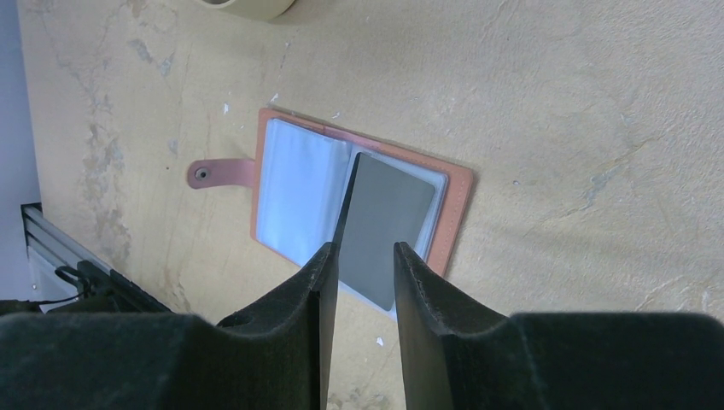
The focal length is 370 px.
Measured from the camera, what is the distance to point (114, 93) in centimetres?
37.7

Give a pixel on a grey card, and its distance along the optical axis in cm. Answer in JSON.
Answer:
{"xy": [388, 223], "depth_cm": 22.0}

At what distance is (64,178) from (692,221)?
633mm

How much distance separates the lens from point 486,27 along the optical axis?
0.591 ft

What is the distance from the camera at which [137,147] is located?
0.37 meters

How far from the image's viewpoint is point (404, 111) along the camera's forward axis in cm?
21.1

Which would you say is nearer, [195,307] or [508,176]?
[508,176]

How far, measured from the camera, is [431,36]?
7.67 inches

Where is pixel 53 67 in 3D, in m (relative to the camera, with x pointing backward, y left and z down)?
(-0.441, 0.380, -0.173)

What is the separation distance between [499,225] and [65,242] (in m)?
0.60

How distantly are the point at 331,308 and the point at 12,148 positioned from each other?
672mm

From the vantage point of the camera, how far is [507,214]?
0.19 meters

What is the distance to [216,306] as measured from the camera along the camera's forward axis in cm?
35.0

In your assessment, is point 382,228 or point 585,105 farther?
point 382,228

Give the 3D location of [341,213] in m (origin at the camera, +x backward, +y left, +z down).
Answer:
(-0.237, 0.017, 0.002)

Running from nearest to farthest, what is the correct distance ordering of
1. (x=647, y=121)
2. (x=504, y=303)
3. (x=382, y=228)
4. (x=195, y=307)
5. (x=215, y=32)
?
(x=647, y=121)
(x=504, y=303)
(x=382, y=228)
(x=215, y=32)
(x=195, y=307)

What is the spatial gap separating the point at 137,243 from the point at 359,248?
30.7cm

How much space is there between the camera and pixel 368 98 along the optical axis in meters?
0.22

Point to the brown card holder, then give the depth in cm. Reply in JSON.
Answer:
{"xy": [299, 188], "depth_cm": 25.3}
